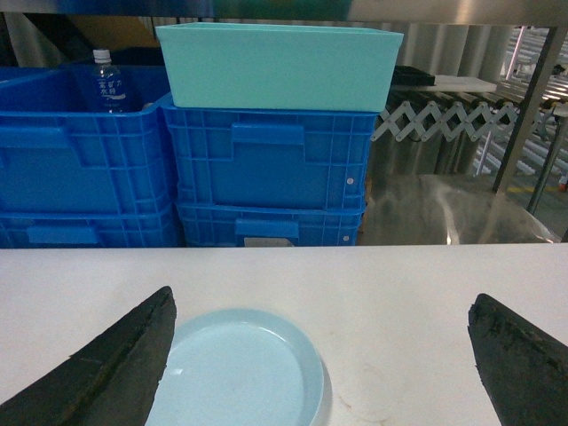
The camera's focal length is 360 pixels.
Q: Report the depth difference of pixel (347, 213) with respect to pixel (147, 275).
A: The front-to-back separation from pixel (147, 275) back to pixel (347, 213) is 7.5 cm.
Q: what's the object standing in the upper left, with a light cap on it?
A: it's a plastic bottle.
Q: how far the blue tray near (240, 367) from pixel (147, 275)
A: Measured in 3D, the distance from the blue tray near (240, 367) to pixel (147, 275) is 21.3 cm.
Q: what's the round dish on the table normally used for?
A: it's normally used for serving or holding food.
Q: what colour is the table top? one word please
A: white
